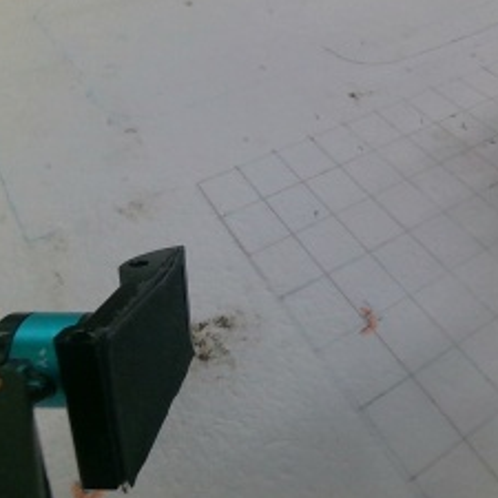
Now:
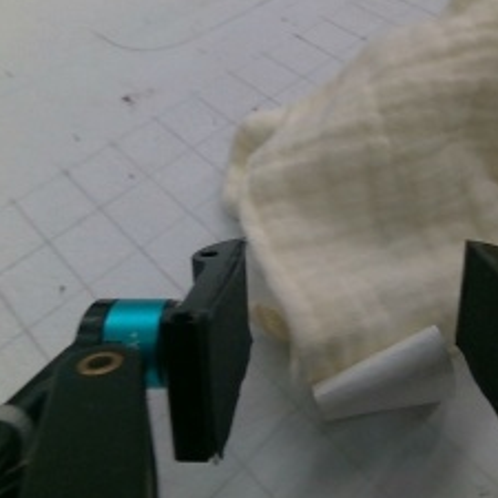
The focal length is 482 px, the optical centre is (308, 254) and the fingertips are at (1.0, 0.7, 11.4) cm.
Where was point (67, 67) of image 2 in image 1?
[305, 67]
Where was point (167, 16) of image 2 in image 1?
[378, 41]
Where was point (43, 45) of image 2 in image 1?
[285, 50]
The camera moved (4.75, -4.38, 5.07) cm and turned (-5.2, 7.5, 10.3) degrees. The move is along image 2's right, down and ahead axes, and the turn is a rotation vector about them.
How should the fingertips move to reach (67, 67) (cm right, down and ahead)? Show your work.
Same point in image 1: (305, 67)
Lens distortion: small
Corrected for the turn = (305, 67) rotated by (5.2, -7.5, -10.3) degrees = (201, 21)
Shift in x = 201 - 67 = 134 px
Pixels from centre = 201 - 308 = -107 px
Depth = (focal length * move right - pixels from centre * move ahead) / shift = (482 * 4.75 - (-107) * 5.07) / 134 = (2289.5 - (-542.49)) / 134 = 2831.99 / 134 = 21.1 cm
Right of the camera = (x - centre x) * depth / focal length = (67 - 308) * 21.1 / 482 = -10.6 cm
Down from the camera = (y - centre y) * depth / focal length = (67 - 254) * 21.1 / 482 = -8.2 cm
Offset = (right, down, depth) - fingertips = (-10.6, -8.2, 21.1) - (1.0, 0.7, 11.4) = (-11.6, -8.9, 9.7) cm
Would closing now pinch that exact spot? no
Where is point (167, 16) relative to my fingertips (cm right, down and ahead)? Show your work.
Same point in image 1: (378, 41)
Lens distortion: small
Corrected for the turn = (378, 41) rotated by (5.2, -7.5, -10.3) degrees = (272, -16)
Shift in x = 272 - 167 = 105 px
Pixels from centre = 272 - 308 = -36 px
Depth = (focal length * move right - pixels from centre * move ahead) / shift = (482 * 4.75 - (-36) * 5.07) / 105 = (2289.5 - (-182.52)) / 105 = 2472.02 / 105 = 23.5 cm
Right of the camera = (x - centre x) * depth / focal length = (167 - 308) * 23.5 / 482 = -6.9 cm
Down from the camera = (y - centre y) * depth / focal length = (16 - 254) * 23.5 / 482 = -11.6 cm
Offset = (right, down, depth) - fingertips = (-6.9, -11.6, 23.5) - (1.0, 0.7, 11.4) = (-7.9, -12.3, 12.1) cm
Would closing now pinch that exact spot? no
